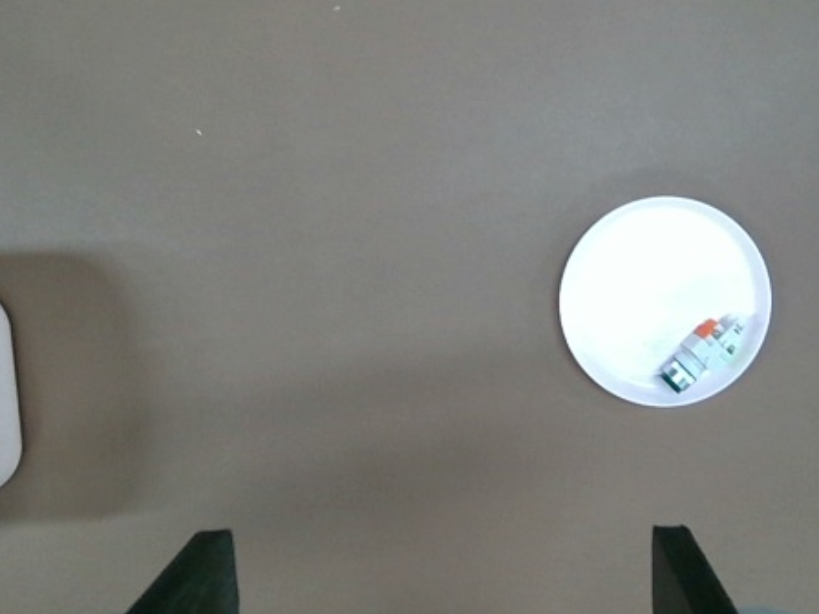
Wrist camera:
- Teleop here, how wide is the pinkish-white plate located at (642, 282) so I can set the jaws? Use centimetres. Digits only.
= 18.7
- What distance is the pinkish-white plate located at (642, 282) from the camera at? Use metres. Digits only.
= 0.630
